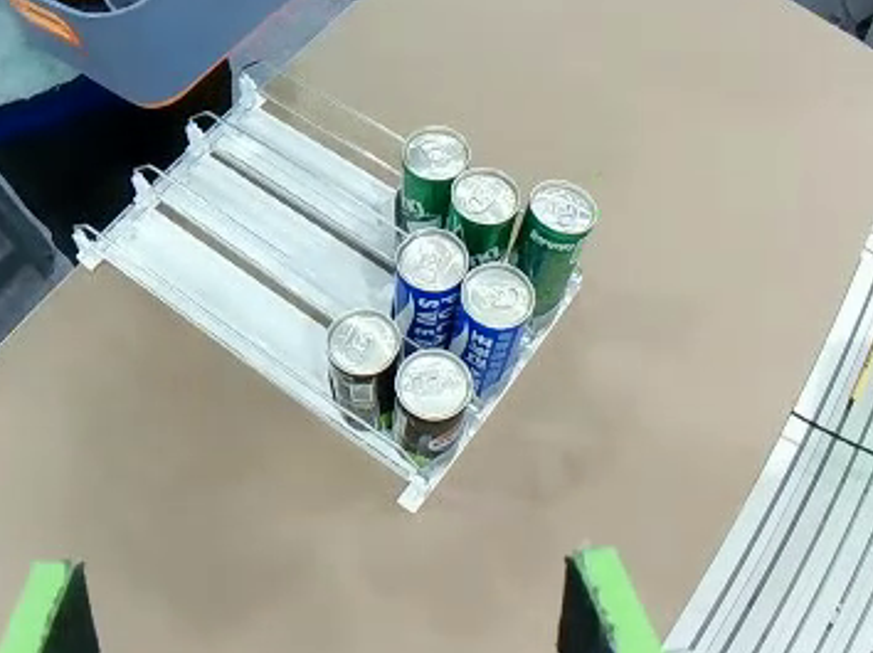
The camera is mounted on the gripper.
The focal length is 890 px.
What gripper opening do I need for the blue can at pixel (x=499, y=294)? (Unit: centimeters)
4.6 cm or so.

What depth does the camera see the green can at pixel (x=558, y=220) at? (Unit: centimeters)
The camera is 62.3 cm from the green can at pixel (x=558, y=220).

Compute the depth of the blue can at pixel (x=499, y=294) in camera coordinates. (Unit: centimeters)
I'd estimate 60.1 cm.

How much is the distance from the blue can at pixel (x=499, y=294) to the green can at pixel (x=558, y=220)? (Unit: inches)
3.0 in or so.

